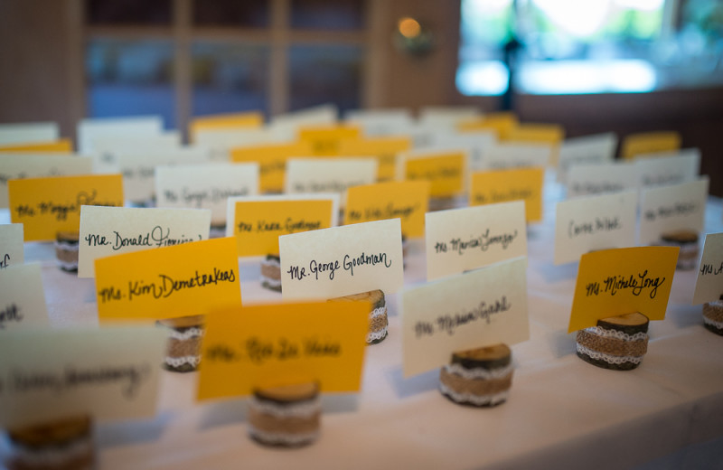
width (the place card holder at pixel (478, 376)) ... 1.7 inches
the twine wrapped holder at pixel (615, 342) width, estimated ... 1.8 inches
the white place card at pixel (135, 231) end-to-end length ... 3.5 inches
the place card holder at pixel (478, 376) or the white place card at pixel (135, 231) in front ... The place card holder
